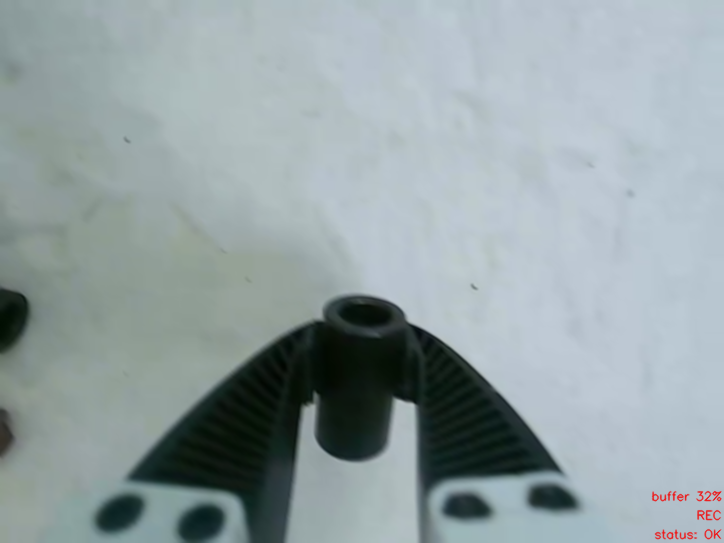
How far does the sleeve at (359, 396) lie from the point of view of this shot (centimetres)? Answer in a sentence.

The camera is 12 cm from the sleeve at (359, 396).

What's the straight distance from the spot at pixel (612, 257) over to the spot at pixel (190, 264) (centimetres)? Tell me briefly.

13 cm or so.

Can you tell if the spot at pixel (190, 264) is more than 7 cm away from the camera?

Yes.

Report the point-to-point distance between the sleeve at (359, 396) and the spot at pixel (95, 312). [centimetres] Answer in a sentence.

My estimate is 9 cm.

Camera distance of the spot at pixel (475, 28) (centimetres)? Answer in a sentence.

Its depth is about 15 cm.

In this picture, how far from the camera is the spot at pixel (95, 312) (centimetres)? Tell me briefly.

Looks like 16 cm.

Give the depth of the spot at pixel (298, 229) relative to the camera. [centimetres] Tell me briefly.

Looks like 15 cm.

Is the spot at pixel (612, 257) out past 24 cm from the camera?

No.

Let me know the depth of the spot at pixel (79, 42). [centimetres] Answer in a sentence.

It's 14 cm away.

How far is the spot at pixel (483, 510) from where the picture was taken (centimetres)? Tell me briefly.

Looks like 7 cm.

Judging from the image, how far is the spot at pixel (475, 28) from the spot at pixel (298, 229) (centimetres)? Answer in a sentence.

It's about 8 cm.

